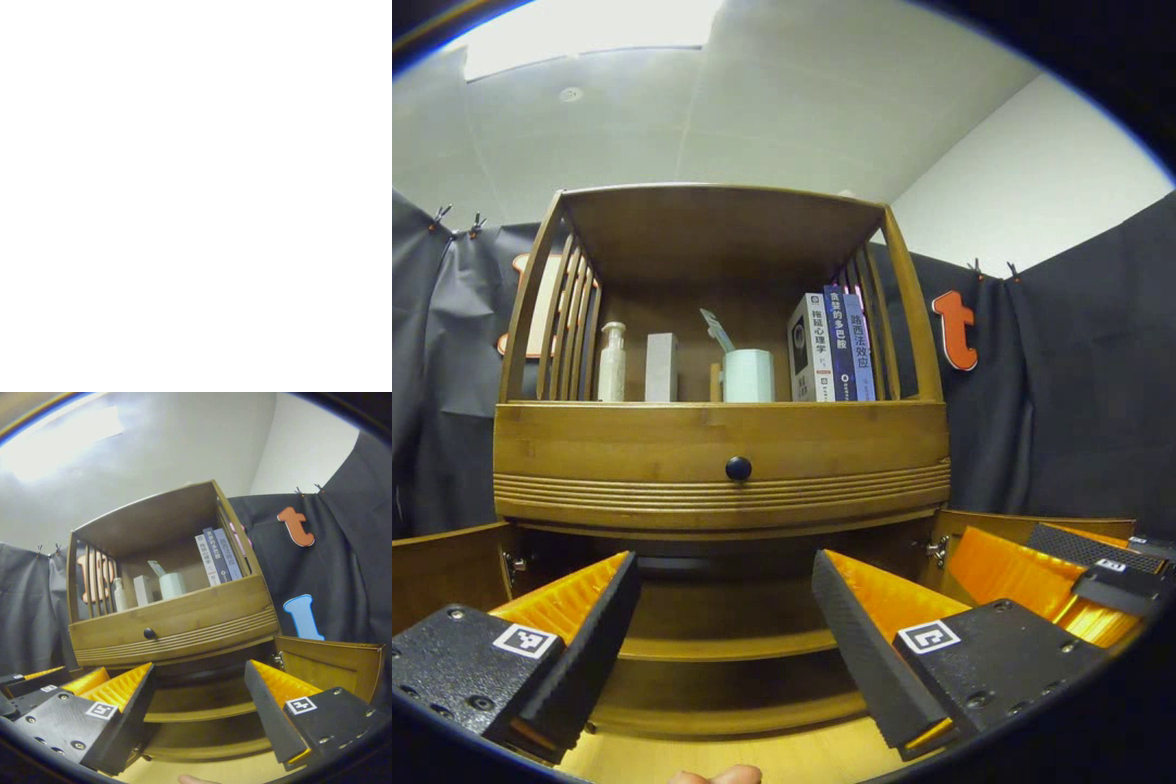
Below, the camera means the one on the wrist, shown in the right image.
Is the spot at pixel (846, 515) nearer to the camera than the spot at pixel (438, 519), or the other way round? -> The spot at pixel (846, 515).
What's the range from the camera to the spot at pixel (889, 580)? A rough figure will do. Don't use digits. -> Eleven centimetres.
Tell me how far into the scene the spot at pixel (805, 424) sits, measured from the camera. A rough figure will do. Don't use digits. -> Thirty-two centimetres.
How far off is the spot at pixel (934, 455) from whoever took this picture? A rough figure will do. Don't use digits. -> Thirty-four centimetres.
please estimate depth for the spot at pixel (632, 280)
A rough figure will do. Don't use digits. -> Fifty-seven centimetres.
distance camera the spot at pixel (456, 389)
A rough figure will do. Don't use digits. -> Forty-seven centimetres.
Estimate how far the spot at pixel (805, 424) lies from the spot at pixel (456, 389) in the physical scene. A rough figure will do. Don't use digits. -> Seventy centimetres.
